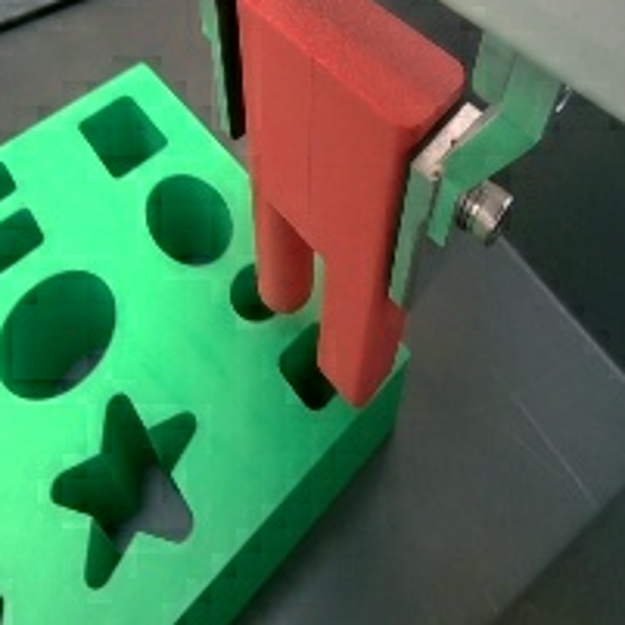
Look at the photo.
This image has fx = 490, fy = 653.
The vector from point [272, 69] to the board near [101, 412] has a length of 5in.
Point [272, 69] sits 5in from the camera.
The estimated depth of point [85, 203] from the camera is 10in.
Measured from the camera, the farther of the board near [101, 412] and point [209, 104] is point [209, 104].
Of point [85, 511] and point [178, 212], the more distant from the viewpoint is point [178, 212].
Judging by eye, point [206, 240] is 11in from the camera.
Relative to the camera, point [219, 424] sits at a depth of 8in.
